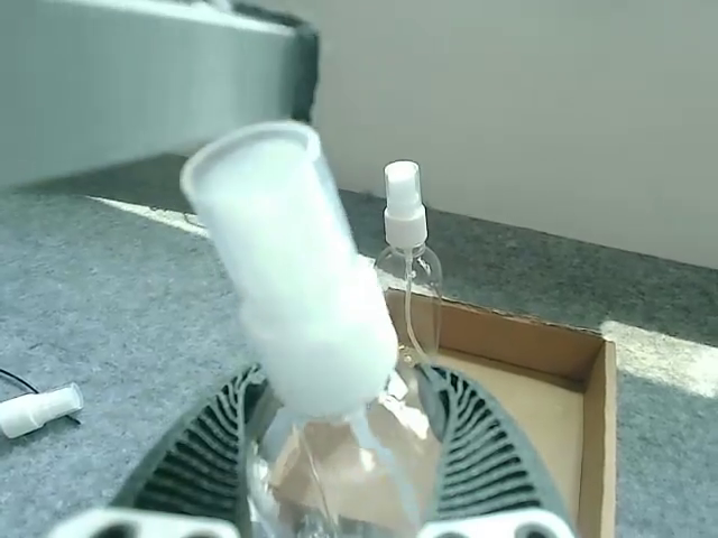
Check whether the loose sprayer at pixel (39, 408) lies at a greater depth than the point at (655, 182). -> no
